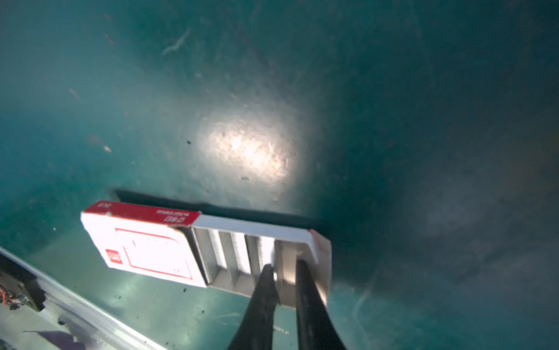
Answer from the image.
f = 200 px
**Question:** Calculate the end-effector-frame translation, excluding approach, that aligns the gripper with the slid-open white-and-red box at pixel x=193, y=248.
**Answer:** 1.6in to the left, then 0.4in up

